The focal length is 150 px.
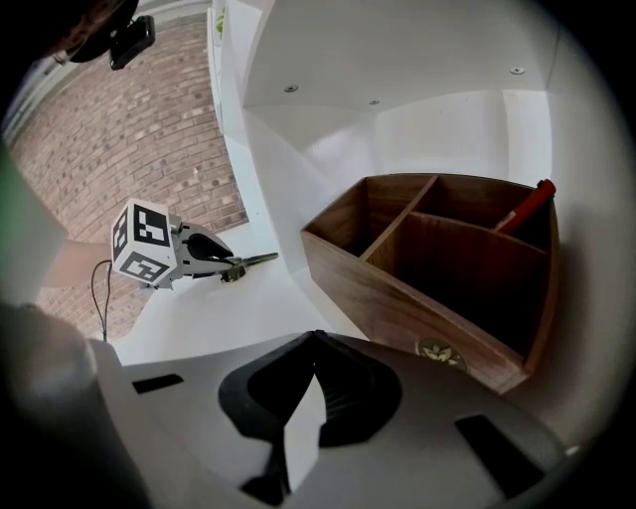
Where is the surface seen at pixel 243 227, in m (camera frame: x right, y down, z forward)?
(-0.366, -0.150, 0.699)

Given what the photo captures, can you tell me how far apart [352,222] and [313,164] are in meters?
0.09

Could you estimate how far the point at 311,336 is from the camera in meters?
0.10

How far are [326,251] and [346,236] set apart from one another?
0.08m

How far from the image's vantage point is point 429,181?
10.4 cm

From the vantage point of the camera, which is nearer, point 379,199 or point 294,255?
point 379,199

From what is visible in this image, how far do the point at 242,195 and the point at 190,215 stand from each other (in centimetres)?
35.5

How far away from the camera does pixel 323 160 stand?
0.18 metres

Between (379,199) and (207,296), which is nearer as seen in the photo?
(379,199)

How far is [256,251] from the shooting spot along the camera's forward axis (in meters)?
0.37

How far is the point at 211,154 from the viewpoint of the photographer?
2.119 feet

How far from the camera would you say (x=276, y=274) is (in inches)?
9.95

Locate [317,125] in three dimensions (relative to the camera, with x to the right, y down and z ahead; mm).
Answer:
(0, -174, 161)

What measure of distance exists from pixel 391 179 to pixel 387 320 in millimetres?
145

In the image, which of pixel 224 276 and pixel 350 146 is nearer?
pixel 350 146

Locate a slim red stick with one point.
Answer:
[527,207]

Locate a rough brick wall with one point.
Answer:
(149,130)

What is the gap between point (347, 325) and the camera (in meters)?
0.14

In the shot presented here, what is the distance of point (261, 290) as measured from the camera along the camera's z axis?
221mm
